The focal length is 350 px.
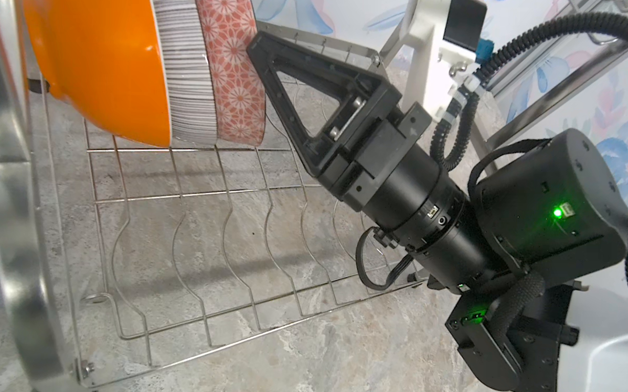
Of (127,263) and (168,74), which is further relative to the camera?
(127,263)

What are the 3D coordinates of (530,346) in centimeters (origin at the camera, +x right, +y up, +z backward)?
(14.0, -9.1, -20.4)

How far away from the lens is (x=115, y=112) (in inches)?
8.77

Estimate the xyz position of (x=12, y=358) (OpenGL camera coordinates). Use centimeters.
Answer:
(-18.1, -9.4, -23.2)

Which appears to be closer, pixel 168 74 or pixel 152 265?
pixel 168 74

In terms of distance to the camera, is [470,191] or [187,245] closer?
[470,191]

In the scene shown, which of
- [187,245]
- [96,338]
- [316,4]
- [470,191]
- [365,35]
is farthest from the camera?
[365,35]

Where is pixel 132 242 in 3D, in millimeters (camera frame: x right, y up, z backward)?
(-138, -36, -291)

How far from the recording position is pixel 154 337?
266 mm

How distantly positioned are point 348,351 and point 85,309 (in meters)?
0.21

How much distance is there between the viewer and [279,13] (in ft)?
1.66

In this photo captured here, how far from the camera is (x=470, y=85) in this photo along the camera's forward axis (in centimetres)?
21.2

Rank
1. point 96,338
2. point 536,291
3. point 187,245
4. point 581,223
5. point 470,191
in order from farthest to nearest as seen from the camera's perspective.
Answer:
point 187,245, point 96,338, point 470,191, point 536,291, point 581,223

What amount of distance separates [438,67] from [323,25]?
1.168 feet

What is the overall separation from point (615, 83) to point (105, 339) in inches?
31.14

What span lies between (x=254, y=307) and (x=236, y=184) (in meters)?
0.11

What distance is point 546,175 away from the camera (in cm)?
16.8

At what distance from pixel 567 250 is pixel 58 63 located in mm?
289

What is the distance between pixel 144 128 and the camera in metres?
0.23

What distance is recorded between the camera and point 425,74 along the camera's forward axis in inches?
8.71

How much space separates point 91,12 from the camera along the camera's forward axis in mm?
203

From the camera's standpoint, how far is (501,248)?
0.19m

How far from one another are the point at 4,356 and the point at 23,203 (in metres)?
0.15
